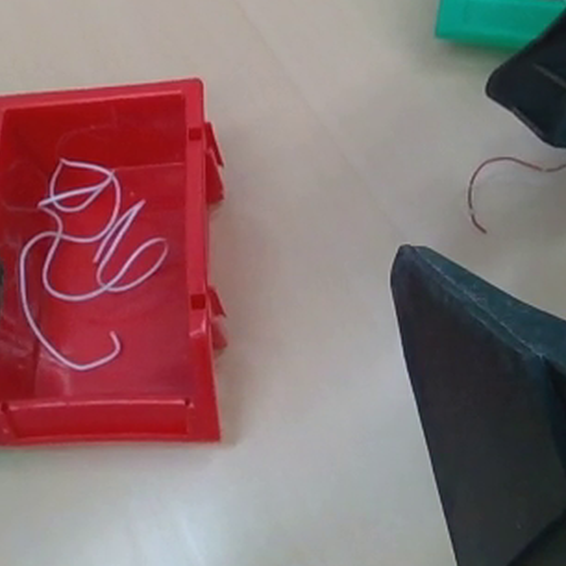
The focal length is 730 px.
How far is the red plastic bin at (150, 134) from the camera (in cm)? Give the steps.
True size ~ 18.0 cm
Edges: (95, 89), (103, 441)
Apparent size = sqrt((103 - 95)**2 + (441 - 89)**2) = 352 px
Depth = focal length * true size / apparent size = 730 * 18.0 / 352 = 37.3 cm
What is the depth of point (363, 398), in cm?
37.7
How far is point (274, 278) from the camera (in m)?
0.413
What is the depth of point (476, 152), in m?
0.429
